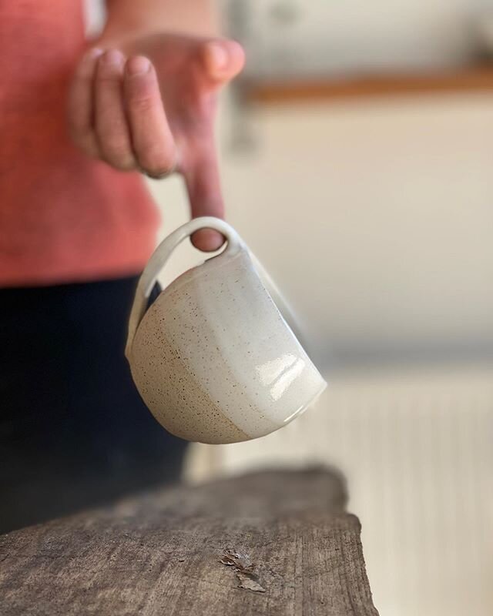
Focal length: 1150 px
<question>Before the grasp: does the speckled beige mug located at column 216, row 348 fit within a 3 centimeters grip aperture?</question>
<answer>No.</answer>
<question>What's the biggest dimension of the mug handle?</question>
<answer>A ruler laid along the mug handle would read about 8.5 centimeters.</answer>
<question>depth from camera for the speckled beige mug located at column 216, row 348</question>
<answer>The camera is separated from the speckled beige mug located at column 216, row 348 by 57.4 centimeters.</answer>
